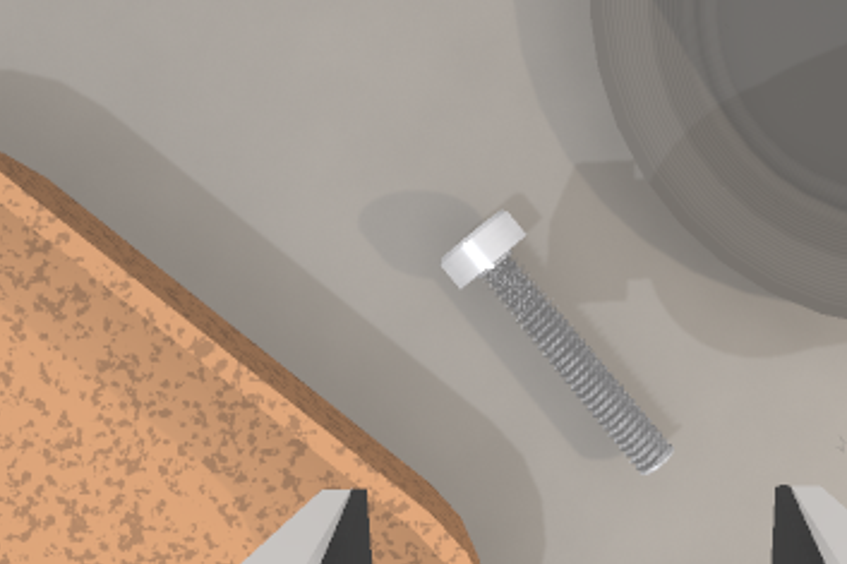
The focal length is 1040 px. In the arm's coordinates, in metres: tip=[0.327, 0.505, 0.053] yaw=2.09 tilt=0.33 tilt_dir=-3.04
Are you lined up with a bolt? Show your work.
Bolt: pixel (557, 339)
Going straight down, the gripper lands at: (505, 436)
Gap right in the picture ≈ 0.013 m
Gap up in the picture ≈ 0.027 m
Picture right, in the arm's axes = (cos(yaw), sin(yaw)) = (cos(2.09), sin(2.09)) = (-0.496, 0.868)
Picture up, in the arm's axes = (-sin(yaw), cos(yaw)) = (-0.868, -0.496)
Move = gap right × picture right + gap up × picture up = 0.013 × (-0.496, 0.868) + 0.027 × (-0.868, -0.496) = (-0.030, -0.002) m
Target = tip + move = (0.327, 0.505) + (-0.030, -0.002) = (0.297, 0.503) m
Length of the move = √((-0.030)² + (-0.002)²) = 0.030 m
Lined up (within 0.02 m)? 0.030 ≥ 0.02, so no
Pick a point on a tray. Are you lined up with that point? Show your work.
Tray: pixel (25, 490)
Going straight down, the gripper lands at: (505, 436)
Gap right in the picture ≈ -0.126 m
Gap up in the picture ≈ -0.011 m
Picture right, in the arm's axes = (cos(yaw), sin(yaw)) = (cos(2.09), sin(2.09)) = (-0.496, 0.868)
Picture up, in the arm's axes = (-sin(yaw), cos(yaw)) = (-0.868, -0.496)
Move = gap right × picture right + gap up × picture up = -0.126 × (-0.496, 0.868) + (-0.011) × (-0.868, -0.496) = (0.072, -0.104) m
Target = tip + move = (0.327, 0.505) + (0.072, -0.104) = (0.399, 0.401) m
Length of the move = √(0.072² + (-0.104)²) = 0.126 m
Lined up (within 0.02 m)? 0.126 ≥ 0.02, so no
